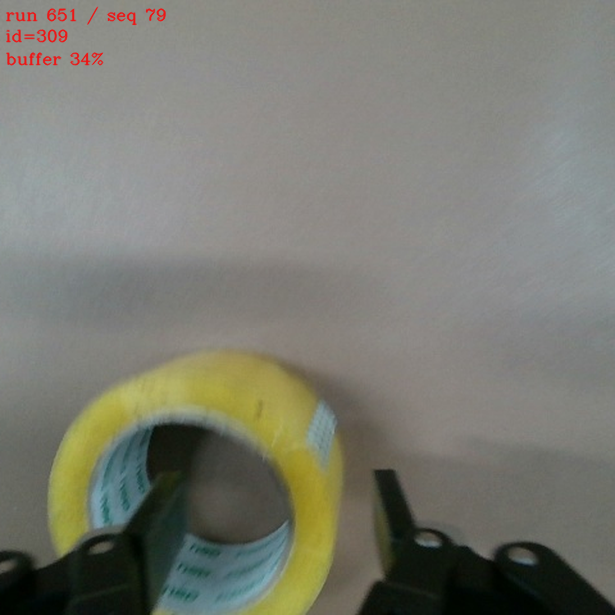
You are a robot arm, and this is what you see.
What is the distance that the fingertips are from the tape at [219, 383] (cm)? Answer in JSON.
{"result_cm": 4.0}
